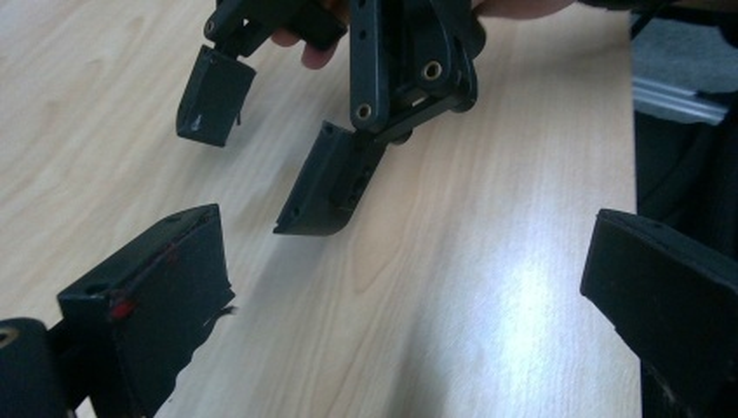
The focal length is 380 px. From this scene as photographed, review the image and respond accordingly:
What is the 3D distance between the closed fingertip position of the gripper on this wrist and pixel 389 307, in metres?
0.07

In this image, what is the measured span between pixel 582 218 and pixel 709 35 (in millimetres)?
1368

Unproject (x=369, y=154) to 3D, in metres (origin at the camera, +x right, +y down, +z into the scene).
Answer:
(0.000, -0.018, 0.123)

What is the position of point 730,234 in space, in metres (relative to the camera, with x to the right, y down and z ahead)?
(0.196, 0.013, 0.204)

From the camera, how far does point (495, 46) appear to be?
26.8cm

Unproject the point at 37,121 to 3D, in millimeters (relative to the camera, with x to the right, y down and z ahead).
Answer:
(-204, -55, 231)

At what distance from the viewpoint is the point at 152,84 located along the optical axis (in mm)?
247

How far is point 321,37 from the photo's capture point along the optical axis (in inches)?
6.91

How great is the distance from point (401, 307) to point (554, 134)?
143mm

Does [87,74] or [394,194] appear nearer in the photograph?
[394,194]

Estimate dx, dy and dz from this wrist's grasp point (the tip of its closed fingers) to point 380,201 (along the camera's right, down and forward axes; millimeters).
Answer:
(-4, -12, 90)

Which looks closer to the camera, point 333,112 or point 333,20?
point 333,20

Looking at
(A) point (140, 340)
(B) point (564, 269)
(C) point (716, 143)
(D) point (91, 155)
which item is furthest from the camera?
(C) point (716, 143)

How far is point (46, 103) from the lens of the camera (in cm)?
23.8

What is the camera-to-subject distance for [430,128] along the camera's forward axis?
0.23 metres

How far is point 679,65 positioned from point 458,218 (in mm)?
1248

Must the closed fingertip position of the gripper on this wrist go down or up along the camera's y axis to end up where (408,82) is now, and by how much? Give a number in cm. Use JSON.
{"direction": "up", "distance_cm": 4.5}

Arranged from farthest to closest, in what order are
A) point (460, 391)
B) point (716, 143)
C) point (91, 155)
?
point (716, 143), point (91, 155), point (460, 391)

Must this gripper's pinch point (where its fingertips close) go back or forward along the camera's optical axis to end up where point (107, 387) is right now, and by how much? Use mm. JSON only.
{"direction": "back", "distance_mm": 57}

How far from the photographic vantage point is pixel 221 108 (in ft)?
0.57

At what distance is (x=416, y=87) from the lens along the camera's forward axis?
11.0 centimetres

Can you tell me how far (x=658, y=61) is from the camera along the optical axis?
1057 millimetres

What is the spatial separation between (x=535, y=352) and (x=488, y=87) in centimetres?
16.5

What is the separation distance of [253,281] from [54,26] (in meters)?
0.26

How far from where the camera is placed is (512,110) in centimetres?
23.8

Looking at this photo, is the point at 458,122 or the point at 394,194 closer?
the point at 394,194

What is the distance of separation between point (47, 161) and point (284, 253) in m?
0.15
